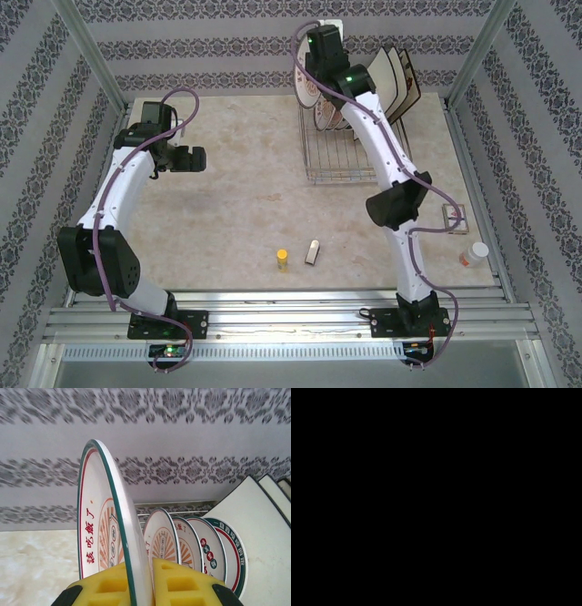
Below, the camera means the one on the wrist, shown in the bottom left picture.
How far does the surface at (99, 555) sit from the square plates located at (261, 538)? 10.0 in
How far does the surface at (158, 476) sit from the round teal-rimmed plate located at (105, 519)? 8.0 in
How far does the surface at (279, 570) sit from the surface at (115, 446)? 12.3 in
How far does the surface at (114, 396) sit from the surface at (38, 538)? 16.3 in
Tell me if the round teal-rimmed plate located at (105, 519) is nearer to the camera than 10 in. Yep
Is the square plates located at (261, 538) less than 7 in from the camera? Nope
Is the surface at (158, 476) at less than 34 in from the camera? Yep
